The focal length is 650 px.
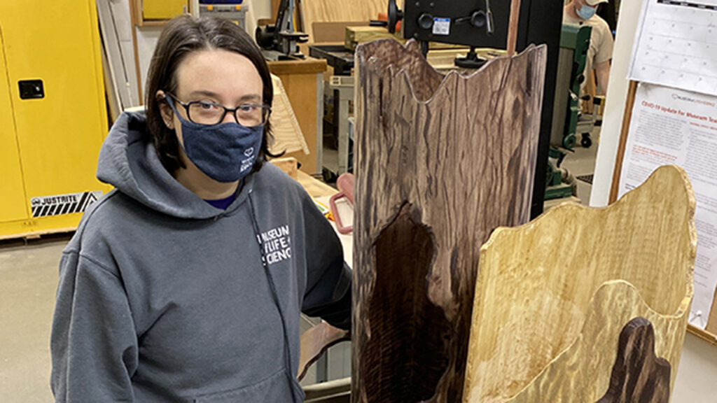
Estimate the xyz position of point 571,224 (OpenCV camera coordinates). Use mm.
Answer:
(365, 40, 1117)

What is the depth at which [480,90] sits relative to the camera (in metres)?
1.01

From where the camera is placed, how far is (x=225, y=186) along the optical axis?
1222 mm

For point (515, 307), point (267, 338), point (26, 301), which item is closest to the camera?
point (515, 307)

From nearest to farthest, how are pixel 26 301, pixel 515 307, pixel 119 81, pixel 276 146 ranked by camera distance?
pixel 515 307 → pixel 276 146 → pixel 26 301 → pixel 119 81

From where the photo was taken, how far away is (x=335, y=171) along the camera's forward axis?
520 centimetres

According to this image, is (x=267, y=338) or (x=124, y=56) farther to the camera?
(x=124, y=56)

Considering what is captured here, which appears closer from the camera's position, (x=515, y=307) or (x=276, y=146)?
(x=515, y=307)

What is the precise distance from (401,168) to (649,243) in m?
0.46

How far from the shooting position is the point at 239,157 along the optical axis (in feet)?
3.82

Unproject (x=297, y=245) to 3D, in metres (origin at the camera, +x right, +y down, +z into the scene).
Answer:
(-0.13, 0.09, 1.36)

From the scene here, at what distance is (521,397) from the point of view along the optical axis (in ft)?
2.81

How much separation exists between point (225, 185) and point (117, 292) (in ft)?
0.91

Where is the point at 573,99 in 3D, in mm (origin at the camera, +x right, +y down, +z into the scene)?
(1101, -523, 3348)

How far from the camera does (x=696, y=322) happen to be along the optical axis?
1.37m

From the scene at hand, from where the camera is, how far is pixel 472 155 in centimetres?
105

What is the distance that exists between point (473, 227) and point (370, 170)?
20 centimetres

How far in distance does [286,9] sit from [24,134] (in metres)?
1.79

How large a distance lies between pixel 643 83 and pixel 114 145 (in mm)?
1064

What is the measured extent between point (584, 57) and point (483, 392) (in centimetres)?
264

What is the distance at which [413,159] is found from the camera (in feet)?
3.48

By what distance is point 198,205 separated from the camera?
3.80 feet

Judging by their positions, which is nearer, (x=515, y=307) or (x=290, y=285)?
(x=515, y=307)
